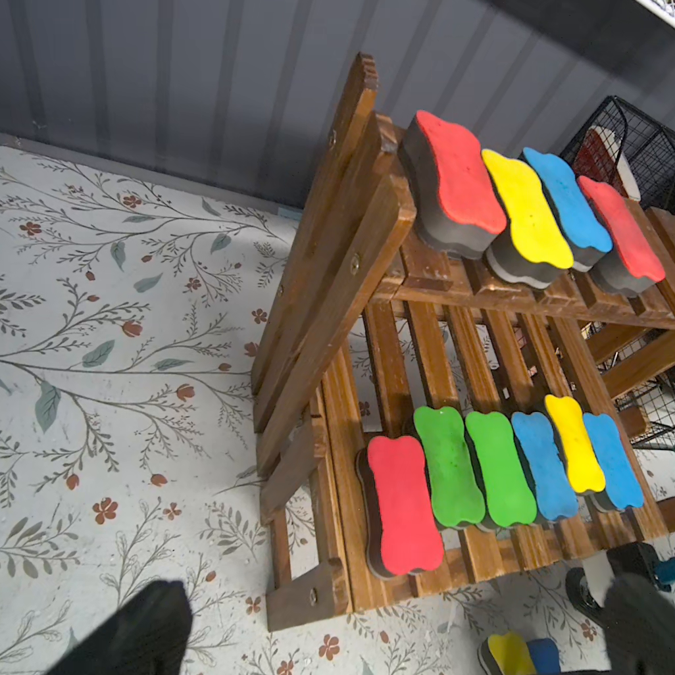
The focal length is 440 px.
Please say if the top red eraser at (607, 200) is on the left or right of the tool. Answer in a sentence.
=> Relative to the gripper, the top red eraser at (607, 200) is on the right.
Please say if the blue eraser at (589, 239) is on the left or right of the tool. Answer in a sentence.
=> Relative to the gripper, the blue eraser at (589, 239) is on the right.
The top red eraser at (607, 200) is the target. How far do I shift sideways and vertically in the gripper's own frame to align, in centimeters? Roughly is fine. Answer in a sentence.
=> It's 13 centimeters right and 5 centimeters up in the gripper's frame.
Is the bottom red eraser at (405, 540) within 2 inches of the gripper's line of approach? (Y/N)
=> N
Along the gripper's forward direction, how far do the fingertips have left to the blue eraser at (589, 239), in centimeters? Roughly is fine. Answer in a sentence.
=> Projected onto the approach axis, the distance from the fingertips to the blue eraser at (589, 239) comes to 16 centimeters.
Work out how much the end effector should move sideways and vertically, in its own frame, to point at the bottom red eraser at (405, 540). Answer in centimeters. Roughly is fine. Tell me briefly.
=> Move 1 centimeter to the right and 10 centimeters down.
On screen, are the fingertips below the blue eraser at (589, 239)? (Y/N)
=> Y.
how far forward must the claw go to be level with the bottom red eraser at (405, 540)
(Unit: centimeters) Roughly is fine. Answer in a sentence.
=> Projected onto the approach axis, the distance from the fingertips to the bottom red eraser at (405, 540) comes to 10 centimeters.
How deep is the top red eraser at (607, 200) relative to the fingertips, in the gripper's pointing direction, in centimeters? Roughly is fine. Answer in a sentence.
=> Only counting the approach direction, the top red eraser at (607, 200) is forward of the fingertip plane by 20 centimeters.
